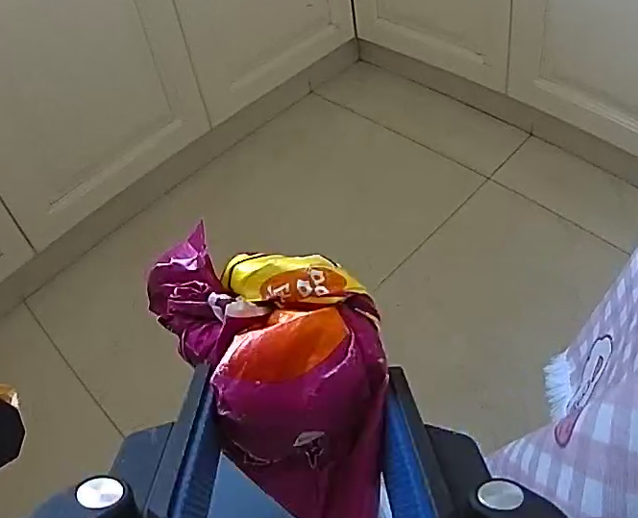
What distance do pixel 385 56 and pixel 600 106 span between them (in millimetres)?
547

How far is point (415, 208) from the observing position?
3.576ft

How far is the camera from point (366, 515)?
0.12 m

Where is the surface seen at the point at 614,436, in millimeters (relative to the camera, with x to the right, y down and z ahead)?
(90, 55, 160)

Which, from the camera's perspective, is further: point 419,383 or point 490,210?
point 490,210

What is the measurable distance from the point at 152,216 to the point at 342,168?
396 millimetres

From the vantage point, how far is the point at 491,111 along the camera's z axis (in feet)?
4.01

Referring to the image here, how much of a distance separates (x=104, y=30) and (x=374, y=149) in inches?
23.23

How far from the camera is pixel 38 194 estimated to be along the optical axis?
0.97m

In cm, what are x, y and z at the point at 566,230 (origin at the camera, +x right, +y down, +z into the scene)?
(44.8, -4.9, 101.0)

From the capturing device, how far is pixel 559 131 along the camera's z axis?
111.0 centimetres

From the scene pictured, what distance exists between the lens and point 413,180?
1.14 m

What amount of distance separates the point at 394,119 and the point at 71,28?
2.310ft

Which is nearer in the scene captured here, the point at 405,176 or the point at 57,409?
the point at 57,409

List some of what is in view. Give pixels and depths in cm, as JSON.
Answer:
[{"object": "crumpled magenta snack bag", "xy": [291, 389], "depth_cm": 10.6}]

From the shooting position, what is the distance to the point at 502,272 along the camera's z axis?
0.97 m

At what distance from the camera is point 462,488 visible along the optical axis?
81mm

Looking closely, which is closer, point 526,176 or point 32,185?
point 32,185
